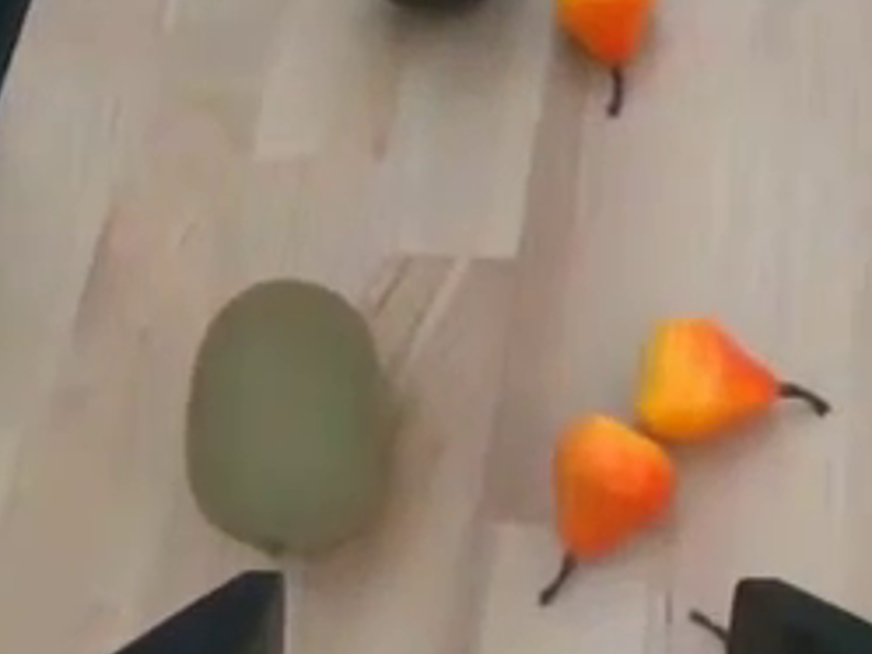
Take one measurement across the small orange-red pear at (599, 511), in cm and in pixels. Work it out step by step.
Real span ≈ 2.5 cm
Opposite edges: (556, 507), (657, 517)
Span in pixels = √((657 - 556)² + (517 - 507)²) = 101 px
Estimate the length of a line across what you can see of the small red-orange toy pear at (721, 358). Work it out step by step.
Real span ≈ 2.6 cm
Opposite edges: (714, 322), (736, 424)
Span in pixels = √((736 - 714)² + (424 - 322)²) = 104 px
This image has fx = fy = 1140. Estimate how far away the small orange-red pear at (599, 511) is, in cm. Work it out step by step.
Depth = focal length × real span / span in pixels = 1140 × 2.5 / 101 = 28.2 cm
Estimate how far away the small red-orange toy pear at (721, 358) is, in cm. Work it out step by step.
Depth = focal length × real span / span in pixels = 1140 × 2.6 / 104 = 28.5 cm
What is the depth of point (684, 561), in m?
0.288
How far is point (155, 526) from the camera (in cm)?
32.6
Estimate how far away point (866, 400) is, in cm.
29.3
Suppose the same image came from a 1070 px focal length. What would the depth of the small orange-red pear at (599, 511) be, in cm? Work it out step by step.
Depth = focal length × real span / span in pixels = 1070 × 2.5 / 101 = 26.5 cm
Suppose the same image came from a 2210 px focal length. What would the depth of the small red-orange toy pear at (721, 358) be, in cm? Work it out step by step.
Depth = focal length × real span / span in pixels = 2210 × 2.6 / 104 = 55.2 cm
